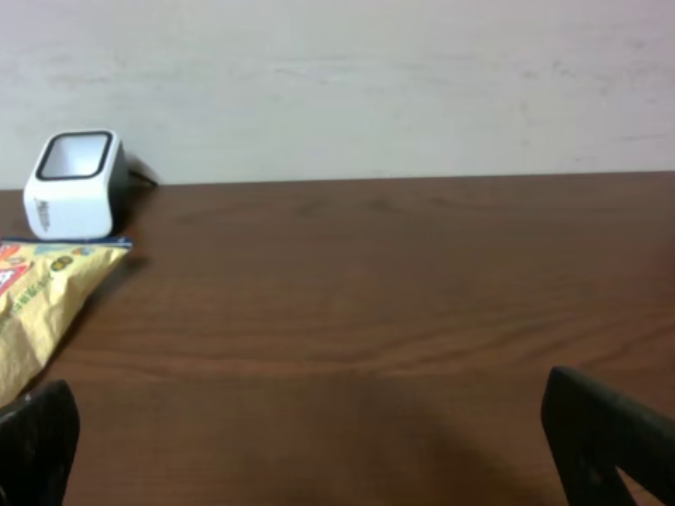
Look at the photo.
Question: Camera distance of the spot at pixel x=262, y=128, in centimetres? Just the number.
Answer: 57.3

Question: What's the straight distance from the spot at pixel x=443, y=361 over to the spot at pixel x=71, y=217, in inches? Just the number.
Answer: 15.4

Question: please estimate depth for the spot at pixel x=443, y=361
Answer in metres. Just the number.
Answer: 0.331

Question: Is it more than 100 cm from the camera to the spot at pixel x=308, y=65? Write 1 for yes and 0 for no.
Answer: 0

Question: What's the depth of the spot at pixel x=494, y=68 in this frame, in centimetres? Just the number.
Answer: 55.9

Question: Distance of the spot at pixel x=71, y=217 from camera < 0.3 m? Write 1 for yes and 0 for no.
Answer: 0

